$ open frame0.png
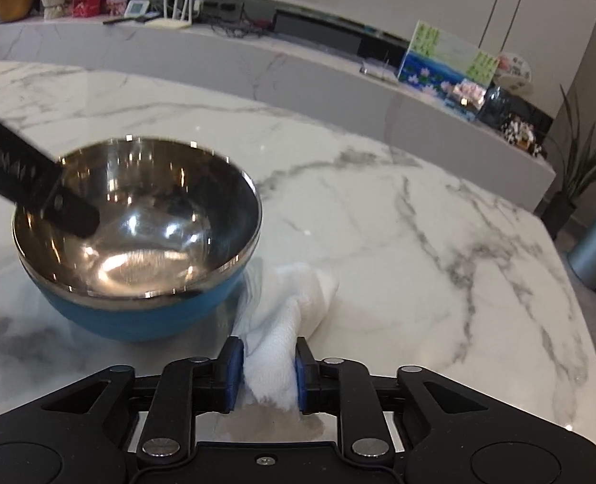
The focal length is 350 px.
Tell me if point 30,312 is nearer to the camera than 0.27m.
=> Yes.
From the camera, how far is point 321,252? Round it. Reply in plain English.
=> The depth is 0.3m.
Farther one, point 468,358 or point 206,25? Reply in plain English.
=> Point 206,25.
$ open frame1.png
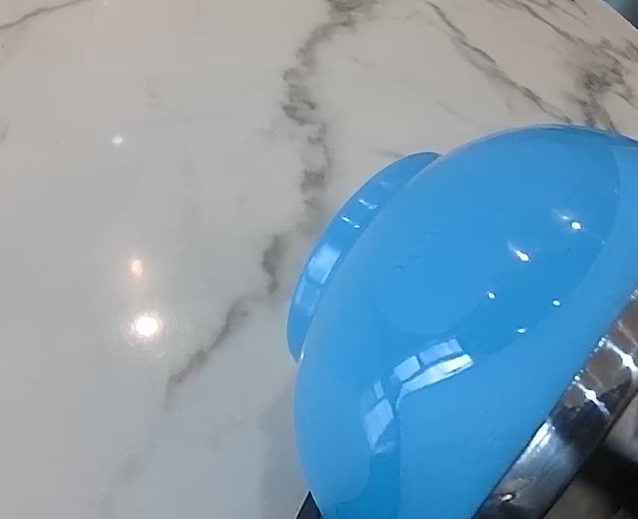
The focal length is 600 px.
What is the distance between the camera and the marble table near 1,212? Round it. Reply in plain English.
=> Roughly 0.2m from the viewpoint.
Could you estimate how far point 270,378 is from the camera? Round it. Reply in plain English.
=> It's 0.2m away.
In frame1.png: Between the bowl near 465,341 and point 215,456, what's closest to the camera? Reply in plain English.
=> Looks like the bowl near 465,341.
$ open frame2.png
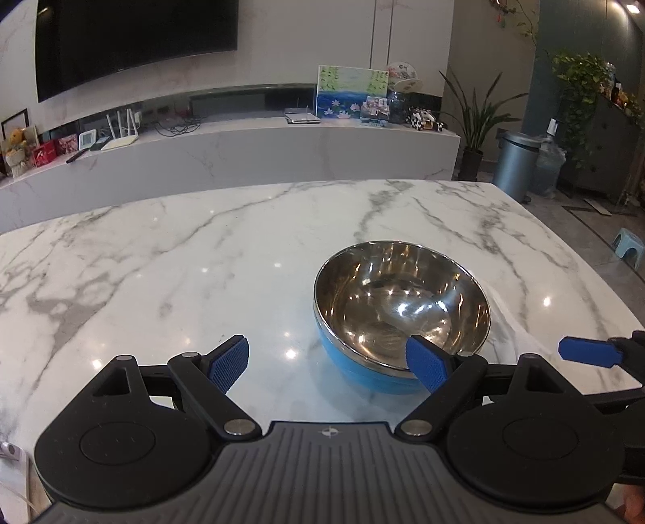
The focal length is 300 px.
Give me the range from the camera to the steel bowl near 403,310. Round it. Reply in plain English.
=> About 0.2m.
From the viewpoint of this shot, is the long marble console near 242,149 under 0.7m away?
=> No.
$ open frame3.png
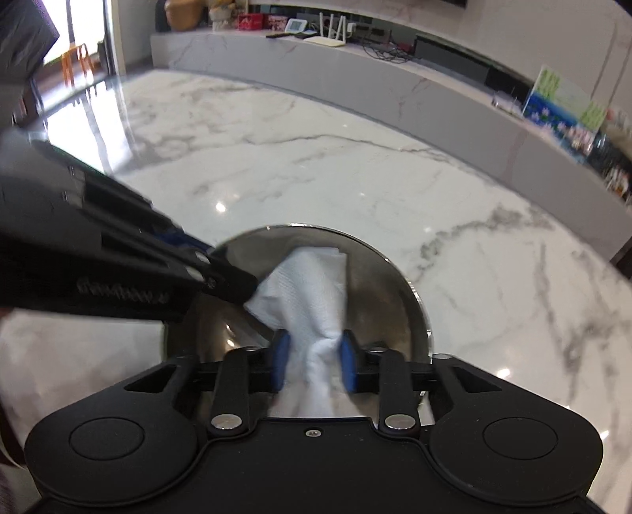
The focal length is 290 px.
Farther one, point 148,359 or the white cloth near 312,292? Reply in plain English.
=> Point 148,359 sits farther back.
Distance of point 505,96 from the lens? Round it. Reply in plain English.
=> Looks like 1.0m.
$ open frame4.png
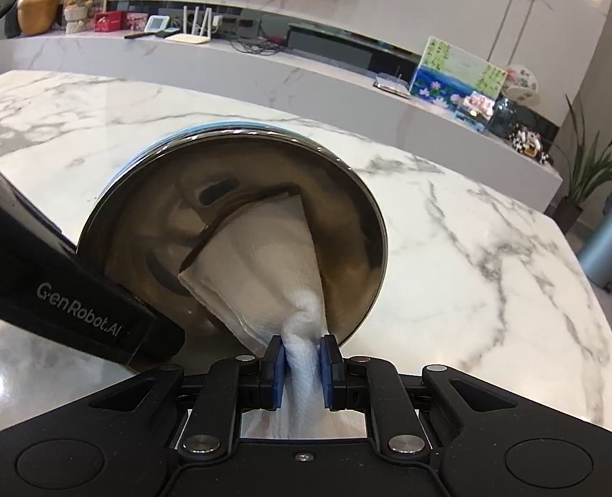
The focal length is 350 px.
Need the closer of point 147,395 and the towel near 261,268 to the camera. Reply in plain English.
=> Should be point 147,395.
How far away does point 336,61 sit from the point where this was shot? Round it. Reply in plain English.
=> The depth is 1.5m.
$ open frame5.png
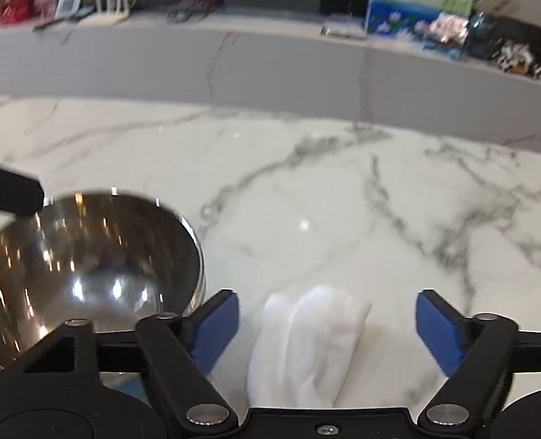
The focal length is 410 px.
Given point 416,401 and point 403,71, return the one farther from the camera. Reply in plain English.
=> My answer is point 403,71.
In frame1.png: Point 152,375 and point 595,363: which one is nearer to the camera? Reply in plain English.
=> The nearer one is point 595,363.
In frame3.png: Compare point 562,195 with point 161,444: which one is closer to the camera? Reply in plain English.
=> Should be point 161,444.
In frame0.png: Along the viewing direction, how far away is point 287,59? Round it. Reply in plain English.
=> 1.2m from the camera.
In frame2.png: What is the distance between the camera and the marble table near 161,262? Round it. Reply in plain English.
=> Roughly 0.3m from the viewpoint.
